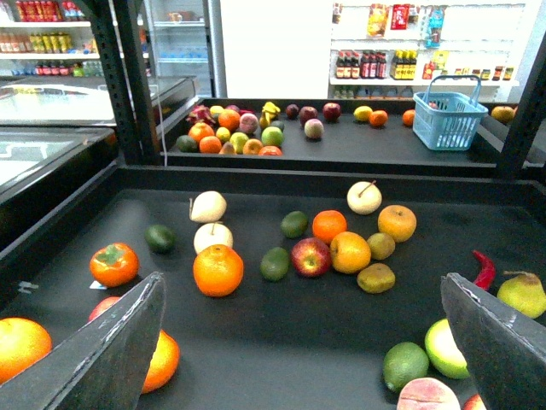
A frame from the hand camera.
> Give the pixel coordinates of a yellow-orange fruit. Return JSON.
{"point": [350, 252]}
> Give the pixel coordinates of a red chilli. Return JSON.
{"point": [485, 269]}
